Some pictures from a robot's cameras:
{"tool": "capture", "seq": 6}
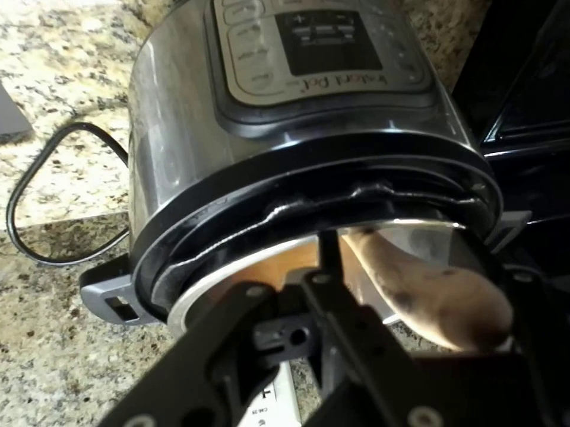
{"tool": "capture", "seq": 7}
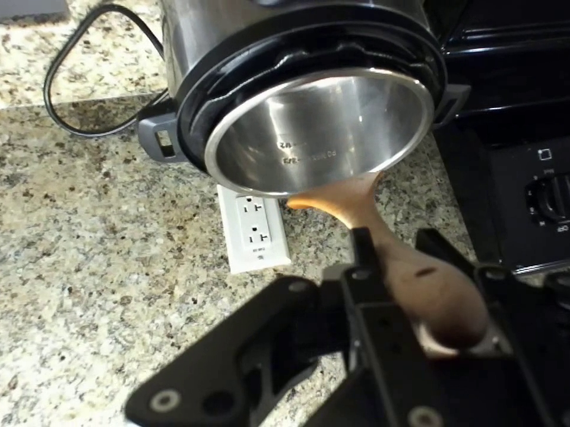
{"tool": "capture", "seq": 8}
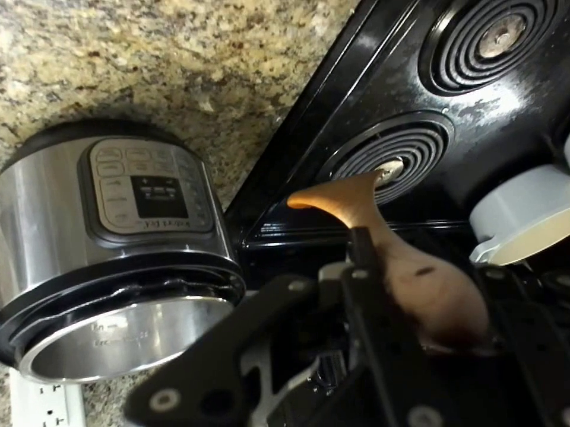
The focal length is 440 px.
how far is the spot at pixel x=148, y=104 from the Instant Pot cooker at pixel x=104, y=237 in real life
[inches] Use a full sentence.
distance from the Instant Pot cooker at pixel x=104, y=237 to the spot at pixel x=148, y=104 is roughly 6.7 in

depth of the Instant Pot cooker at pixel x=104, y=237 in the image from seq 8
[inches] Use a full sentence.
The Instant Pot cooker at pixel x=104, y=237 in the image from seq 8 is at a depth of 14.7 in.

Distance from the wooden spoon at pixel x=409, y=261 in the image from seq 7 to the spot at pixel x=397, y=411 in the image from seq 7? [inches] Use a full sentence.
The segment joining the spot at pixel x=397, y=411 in the image from seq 7 and the wooden spoon at pixel x=409, y=261 in the image from seq 7 has a length of 2.8 in.

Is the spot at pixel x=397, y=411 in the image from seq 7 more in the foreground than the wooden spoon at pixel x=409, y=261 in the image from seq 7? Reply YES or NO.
YES

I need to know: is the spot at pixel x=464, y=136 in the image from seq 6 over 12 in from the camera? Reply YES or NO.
NO

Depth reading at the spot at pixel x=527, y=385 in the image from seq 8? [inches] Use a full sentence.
The range from the camera to the spot at pixel x=527, y=385 in the image from seq 8 is 3.0 in.

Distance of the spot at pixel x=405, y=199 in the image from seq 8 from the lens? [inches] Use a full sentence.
Relative to the camera, the spot at pixel x=405, y=199 in the image from seq 8 sits at a depth of 30.1 in.

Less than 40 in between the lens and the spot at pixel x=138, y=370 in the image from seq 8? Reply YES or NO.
YES

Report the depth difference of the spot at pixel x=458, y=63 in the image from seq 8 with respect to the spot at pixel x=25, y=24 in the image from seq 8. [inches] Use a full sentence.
Seen from the camera, the spot at pixel x=458, y=63 in the image from seq 8 lies further off than the spot at pixel x=25, y=24 in the image from seq 8 by about 4.2 in.

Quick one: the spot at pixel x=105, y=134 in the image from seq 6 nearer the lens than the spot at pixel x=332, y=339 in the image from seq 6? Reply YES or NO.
NO

